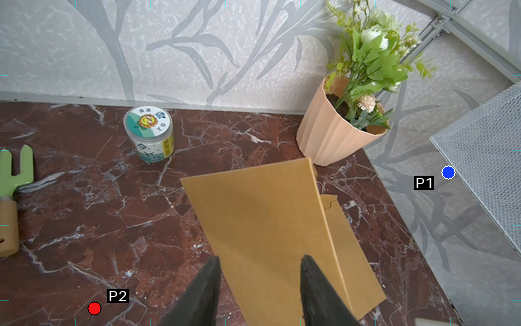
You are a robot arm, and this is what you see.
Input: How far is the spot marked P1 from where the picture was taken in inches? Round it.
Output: Approximately 21 inches.
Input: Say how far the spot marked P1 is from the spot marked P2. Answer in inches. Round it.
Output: Approximately 34 inches.
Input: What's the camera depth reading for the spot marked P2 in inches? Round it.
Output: Approximately 11 inches.
